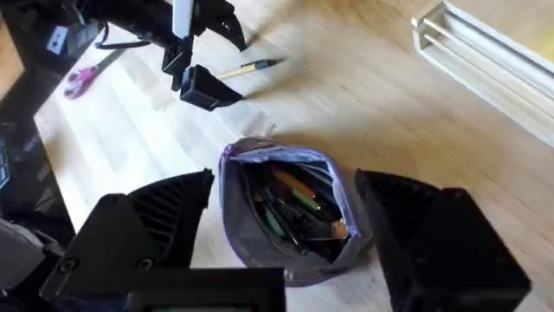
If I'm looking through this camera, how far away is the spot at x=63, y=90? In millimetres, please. 771 millimetres
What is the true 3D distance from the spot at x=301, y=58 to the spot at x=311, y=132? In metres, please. 0.123 metres
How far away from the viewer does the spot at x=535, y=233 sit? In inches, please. 11.7 inches
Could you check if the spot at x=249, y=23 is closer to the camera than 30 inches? yes
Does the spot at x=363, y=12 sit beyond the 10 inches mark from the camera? yes
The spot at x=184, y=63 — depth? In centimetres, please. 42.1 centimetres
